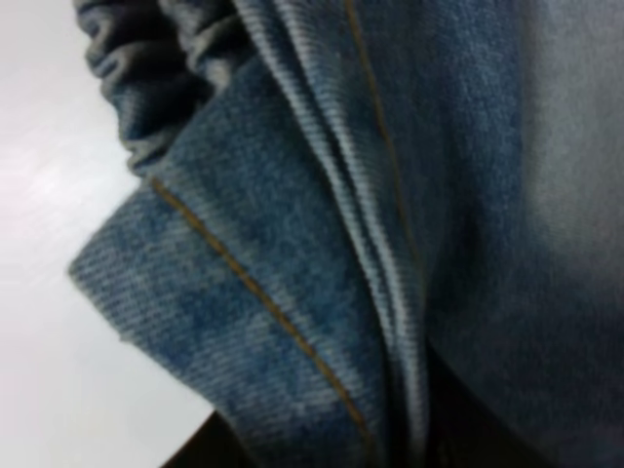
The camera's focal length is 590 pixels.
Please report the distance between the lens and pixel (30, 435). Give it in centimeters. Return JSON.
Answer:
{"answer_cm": 22.9}
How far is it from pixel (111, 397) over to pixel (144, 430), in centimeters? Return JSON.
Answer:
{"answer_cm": 1.8}
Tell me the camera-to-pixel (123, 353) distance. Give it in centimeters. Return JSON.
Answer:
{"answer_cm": 22.1}
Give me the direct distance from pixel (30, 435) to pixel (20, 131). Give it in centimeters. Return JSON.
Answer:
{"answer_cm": 11.5}
